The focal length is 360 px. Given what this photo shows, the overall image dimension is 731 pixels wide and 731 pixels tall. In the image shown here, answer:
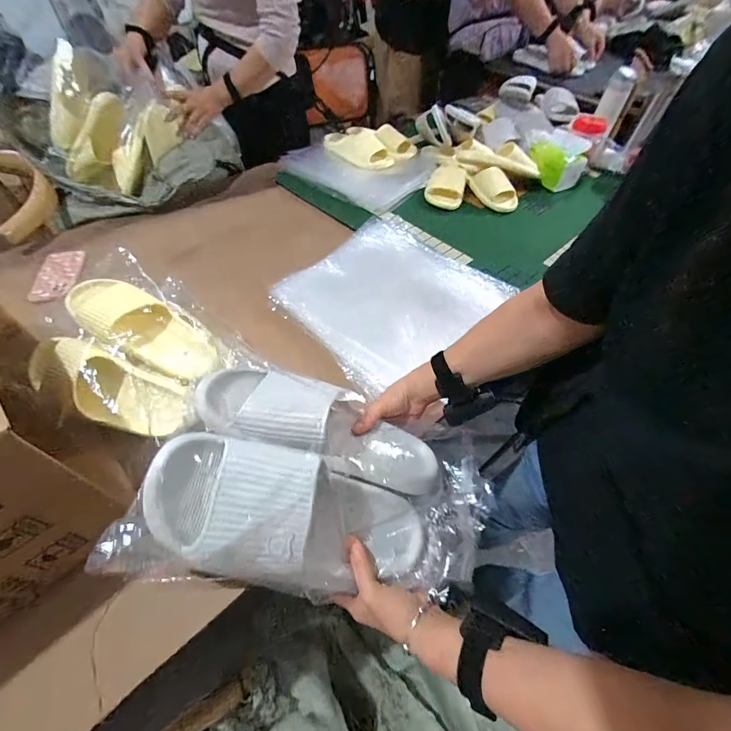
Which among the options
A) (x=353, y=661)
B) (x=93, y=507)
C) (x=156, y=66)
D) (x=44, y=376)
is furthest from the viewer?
(x=156, y=66)

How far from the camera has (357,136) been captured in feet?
3.877

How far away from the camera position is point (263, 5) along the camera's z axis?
0.850m

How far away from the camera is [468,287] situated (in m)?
0.722

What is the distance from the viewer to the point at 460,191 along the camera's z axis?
3.218 ft

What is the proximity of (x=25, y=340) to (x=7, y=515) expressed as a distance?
37.5cm

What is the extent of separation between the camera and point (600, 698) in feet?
0.756

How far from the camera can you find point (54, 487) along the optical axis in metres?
0.367

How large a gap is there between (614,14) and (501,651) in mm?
2426

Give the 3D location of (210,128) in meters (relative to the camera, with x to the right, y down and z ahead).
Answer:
(-0.461, -0.707, 1.076)

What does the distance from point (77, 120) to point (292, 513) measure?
4.249 ft

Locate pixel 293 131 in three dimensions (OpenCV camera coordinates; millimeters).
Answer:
(-261, -853, 1314)

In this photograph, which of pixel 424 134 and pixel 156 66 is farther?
pixel 424 134

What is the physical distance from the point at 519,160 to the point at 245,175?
2.603 feet

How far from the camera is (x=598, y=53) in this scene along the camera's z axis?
1.465m

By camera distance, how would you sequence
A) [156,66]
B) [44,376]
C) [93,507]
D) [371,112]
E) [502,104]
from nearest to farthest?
[93,507] < [44,376] < [156,66] < [502,104] < [371,112]

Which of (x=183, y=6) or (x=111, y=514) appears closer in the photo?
(x=111, y=514)

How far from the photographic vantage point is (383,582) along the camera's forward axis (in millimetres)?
373

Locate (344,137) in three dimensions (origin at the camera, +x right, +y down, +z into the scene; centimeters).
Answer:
(-6.8, -74.8, 118.2)

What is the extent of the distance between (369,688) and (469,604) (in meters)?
0.699

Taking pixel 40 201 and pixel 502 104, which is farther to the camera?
pixel 502 104

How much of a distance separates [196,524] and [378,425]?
23.5 centimetres

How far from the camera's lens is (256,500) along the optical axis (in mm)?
310
